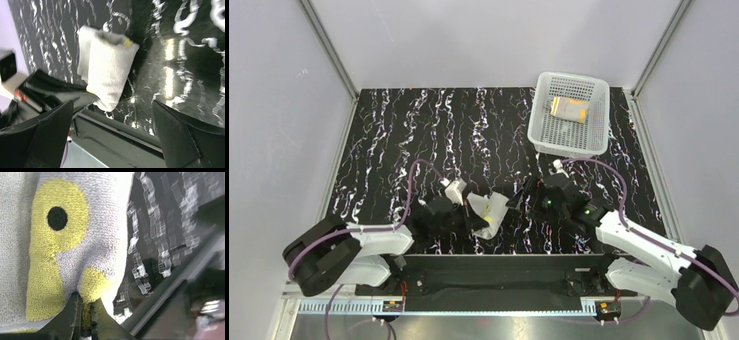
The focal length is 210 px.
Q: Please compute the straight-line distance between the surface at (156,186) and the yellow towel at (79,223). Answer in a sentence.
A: The Euclidean distance from the surface at (156,186) to the yellow towel at (79,223) measures 204 mm.
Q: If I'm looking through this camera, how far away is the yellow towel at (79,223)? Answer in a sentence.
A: The estimated depth of the yellow towel at (79,223) from the camera is 128 mm.
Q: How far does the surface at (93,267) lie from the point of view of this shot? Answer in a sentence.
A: By my estimate, the surface at (93,267) is 124 mm from the camera.
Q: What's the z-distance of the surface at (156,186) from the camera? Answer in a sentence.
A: The camera depth at the surface at (156,186) is 301 mm.
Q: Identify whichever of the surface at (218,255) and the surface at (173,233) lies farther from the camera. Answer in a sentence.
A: Between the surface at (173,233) and the surface at (218,255), the one that lies farther from the camera is the surface at (218,255).
